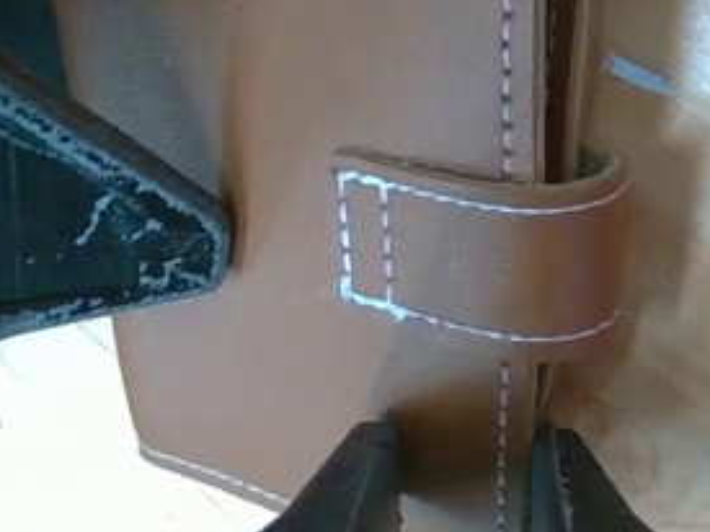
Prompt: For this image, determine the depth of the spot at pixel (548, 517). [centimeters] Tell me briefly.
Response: 10.3 cm, roughly.

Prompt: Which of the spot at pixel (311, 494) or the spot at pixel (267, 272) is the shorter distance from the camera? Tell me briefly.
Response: The closer one is the spot at pixel (311, 494).

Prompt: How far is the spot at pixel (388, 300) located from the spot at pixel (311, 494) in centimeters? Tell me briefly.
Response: Close to 3.2 cm.

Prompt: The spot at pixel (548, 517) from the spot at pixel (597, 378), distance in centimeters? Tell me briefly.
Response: approx 4.8 cm

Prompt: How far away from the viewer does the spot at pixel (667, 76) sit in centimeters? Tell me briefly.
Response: The spot at pixel (667, 76) sits about 13.0 cm away.

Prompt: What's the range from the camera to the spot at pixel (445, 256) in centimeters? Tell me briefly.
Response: About 13.1 cm.

